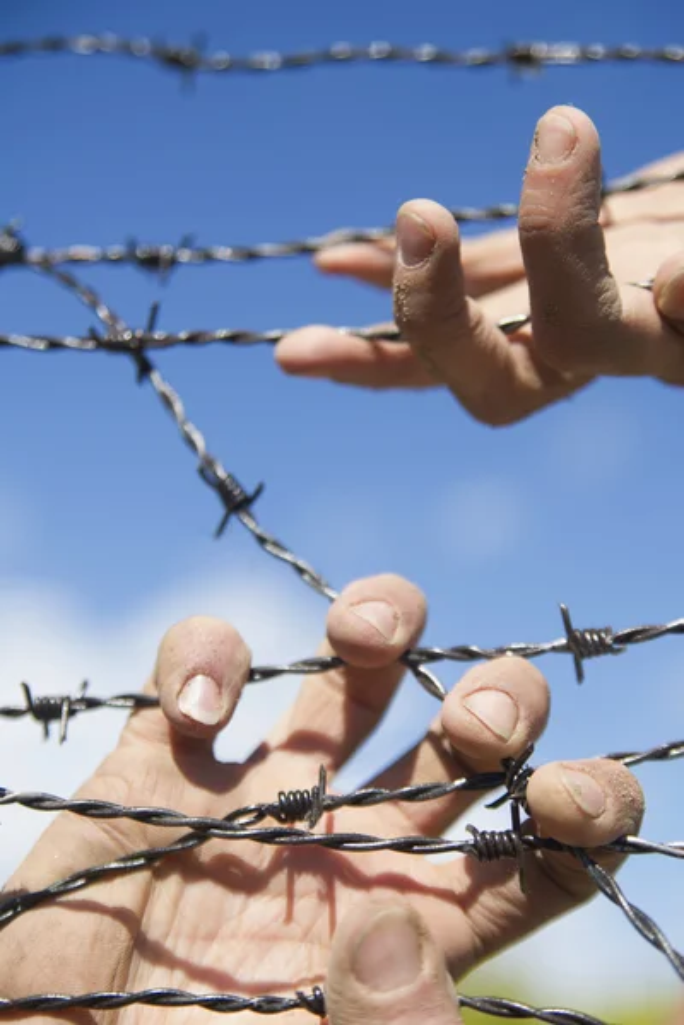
Planning a pinch grasp on the wire barb at pixel 587,643: how wide is it?
1.0 centimeters

How much distance separates the camera from the wire barb at pixel 587,643?
32.0 centimeters

